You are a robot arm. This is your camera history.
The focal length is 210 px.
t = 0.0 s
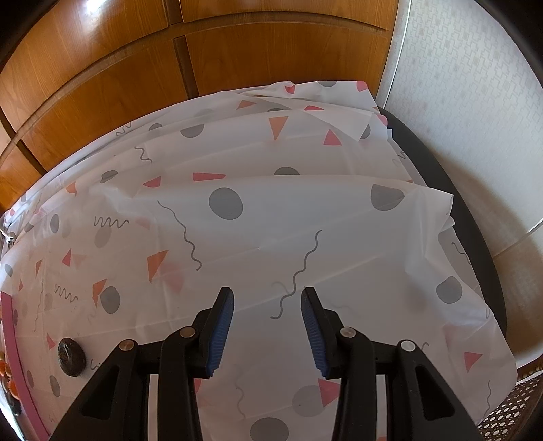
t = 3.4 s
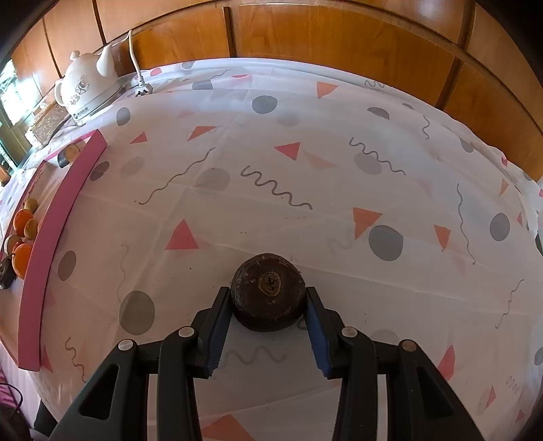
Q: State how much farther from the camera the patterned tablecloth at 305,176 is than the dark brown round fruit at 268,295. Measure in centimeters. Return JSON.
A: {"estimate_cm": 6.6}
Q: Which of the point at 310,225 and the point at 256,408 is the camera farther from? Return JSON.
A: {"estimate": "point at 310,225"}
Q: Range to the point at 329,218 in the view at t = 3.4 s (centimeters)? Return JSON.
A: {"estimate_cm": 15.0}
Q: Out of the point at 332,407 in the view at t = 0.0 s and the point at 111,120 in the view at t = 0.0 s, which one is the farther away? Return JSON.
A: {"estimate": "point at 111,120 in the view at t = 0.0 s"}
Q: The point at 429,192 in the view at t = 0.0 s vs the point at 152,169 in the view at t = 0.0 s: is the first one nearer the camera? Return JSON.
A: {"estimate": true}
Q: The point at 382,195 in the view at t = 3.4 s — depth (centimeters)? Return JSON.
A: {"estimate_cm": 16.0}
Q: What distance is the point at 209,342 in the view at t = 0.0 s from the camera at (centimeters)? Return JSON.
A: {"estimate_cm": 7.2}
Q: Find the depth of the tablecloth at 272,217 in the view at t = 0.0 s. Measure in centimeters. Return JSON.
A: {"estimate_cm": 17.6}
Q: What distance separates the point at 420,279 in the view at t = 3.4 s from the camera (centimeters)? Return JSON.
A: {"estimate_cm": 12.4}
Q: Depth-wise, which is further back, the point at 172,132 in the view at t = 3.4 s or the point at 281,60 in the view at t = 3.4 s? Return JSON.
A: {"estimate": "point at 281,60 in the view at t = 3.4 s"}
